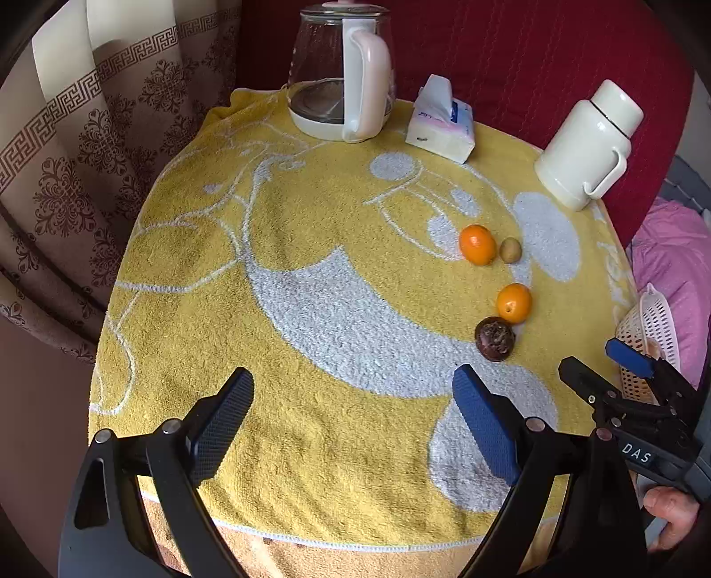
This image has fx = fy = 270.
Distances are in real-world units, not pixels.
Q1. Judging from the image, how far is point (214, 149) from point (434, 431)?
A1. 407 mm

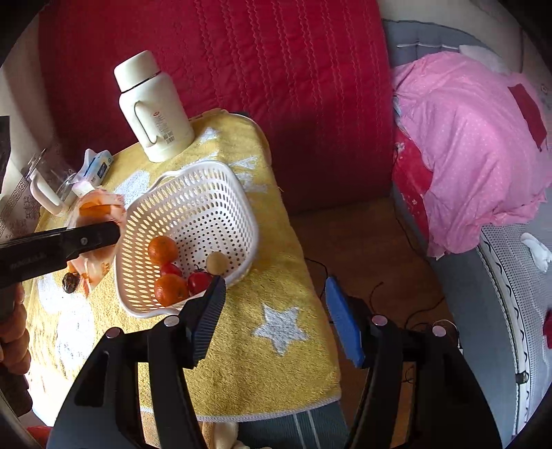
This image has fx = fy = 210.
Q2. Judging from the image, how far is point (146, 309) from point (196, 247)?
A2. 111 mm

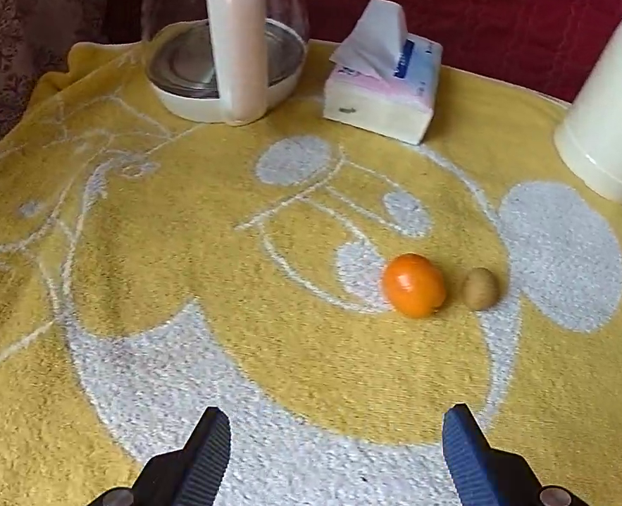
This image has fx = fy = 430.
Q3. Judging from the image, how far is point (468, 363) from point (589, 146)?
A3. 276 mm

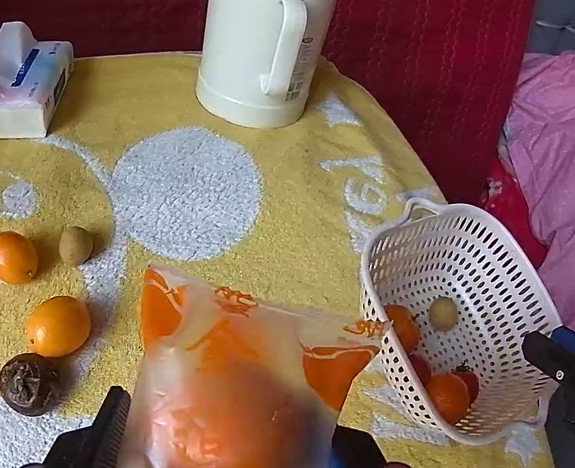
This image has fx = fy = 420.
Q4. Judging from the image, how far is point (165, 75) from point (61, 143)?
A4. 160 mm

